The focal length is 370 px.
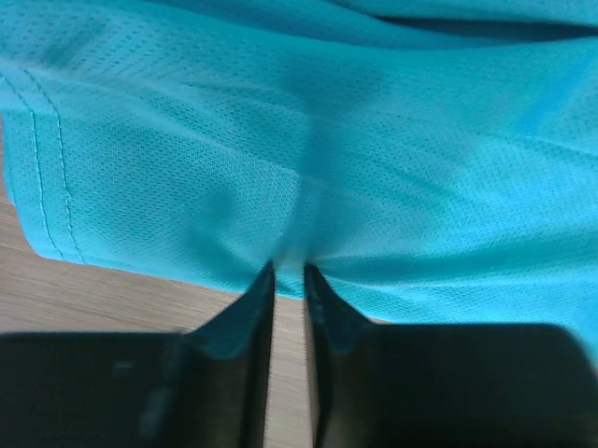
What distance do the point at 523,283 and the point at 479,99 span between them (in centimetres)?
7.4

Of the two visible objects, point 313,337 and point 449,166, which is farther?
point 449,166

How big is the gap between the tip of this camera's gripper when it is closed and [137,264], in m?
0.06

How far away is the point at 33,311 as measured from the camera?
0.20 m

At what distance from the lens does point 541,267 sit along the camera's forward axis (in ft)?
0.42

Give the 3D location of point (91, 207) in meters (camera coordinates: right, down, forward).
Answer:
(-0.077, -0.007, 0.135)

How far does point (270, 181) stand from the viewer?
12.3 cm

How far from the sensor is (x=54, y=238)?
145 mm

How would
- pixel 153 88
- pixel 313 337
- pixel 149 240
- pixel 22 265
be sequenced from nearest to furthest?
1. pixel 313 337
2. pixel 153 88
3. pixel 149 240
4. pixel 22 265

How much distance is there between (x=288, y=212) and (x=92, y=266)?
0.336ft

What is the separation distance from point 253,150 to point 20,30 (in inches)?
2.80

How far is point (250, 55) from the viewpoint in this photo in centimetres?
9.8

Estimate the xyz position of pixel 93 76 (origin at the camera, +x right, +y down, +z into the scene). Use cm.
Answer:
(-5.9, -4.3, 10.5)

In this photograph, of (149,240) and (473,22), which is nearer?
(473,22)

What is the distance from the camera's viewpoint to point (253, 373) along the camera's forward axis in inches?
2.62

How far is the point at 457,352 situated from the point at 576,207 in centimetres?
11.2

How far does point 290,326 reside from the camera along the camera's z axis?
0.584 feet

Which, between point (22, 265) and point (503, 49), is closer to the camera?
point (503, 49)

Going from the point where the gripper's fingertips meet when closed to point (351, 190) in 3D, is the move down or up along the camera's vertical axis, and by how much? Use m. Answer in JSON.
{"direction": "up", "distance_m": 0.030}

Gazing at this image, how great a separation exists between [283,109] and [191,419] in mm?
89

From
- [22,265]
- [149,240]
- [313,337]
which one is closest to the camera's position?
[313,337]

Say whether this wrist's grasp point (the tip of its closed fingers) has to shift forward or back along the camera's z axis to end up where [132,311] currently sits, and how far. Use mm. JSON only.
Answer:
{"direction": "forward", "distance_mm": 39}

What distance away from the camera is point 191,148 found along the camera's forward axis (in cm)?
12.0

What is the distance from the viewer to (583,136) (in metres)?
0.10

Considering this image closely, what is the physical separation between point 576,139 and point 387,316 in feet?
0.30

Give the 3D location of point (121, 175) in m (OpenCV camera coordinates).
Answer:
(-0.062, -0.018, 0.128)

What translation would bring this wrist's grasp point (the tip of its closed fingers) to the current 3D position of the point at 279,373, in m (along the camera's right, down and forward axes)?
(-0.008, 0.067, 0.062)
